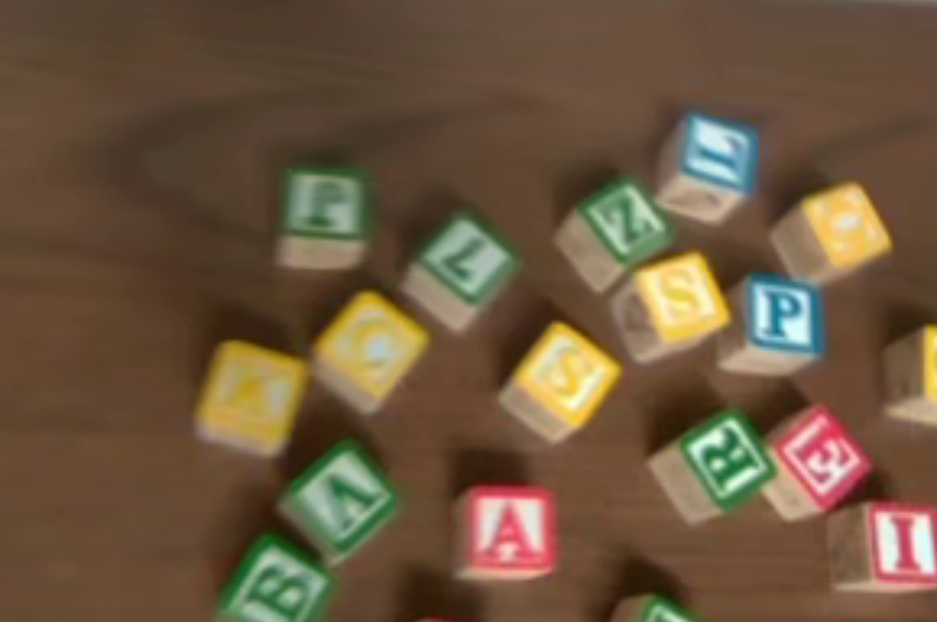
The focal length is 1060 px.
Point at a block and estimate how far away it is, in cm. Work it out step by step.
Location: (254, 383)
Edge pixels: (236, 446), (264, 352)
Size in pixels = √((264 - 236)² + (446 - 352)²) = 98 px
Real size ≈ 3.4 cm
Depth = focal length × real size / size in pixels = 1060 × 3.4 / 98 = 36.8 cm
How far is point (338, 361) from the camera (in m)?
0.377
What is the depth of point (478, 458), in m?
0.406
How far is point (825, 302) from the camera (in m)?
0.449
